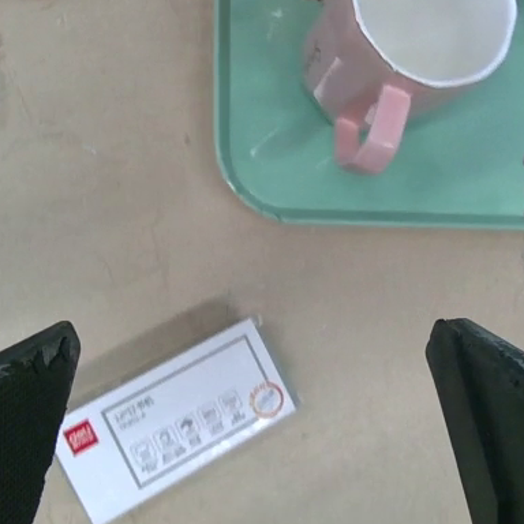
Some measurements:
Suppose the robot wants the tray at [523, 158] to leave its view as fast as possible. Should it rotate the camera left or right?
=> left
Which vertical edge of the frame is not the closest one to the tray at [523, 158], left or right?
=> left
